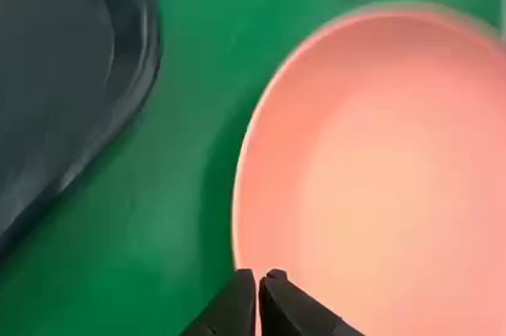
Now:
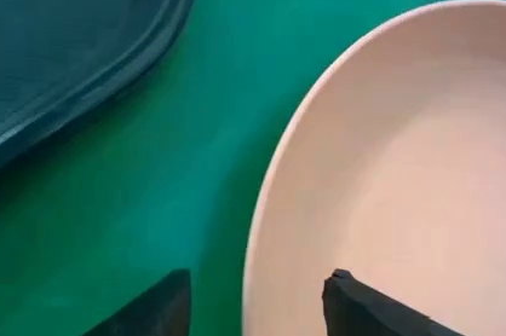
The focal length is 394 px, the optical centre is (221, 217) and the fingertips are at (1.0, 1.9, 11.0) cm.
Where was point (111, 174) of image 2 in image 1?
[118, 190]
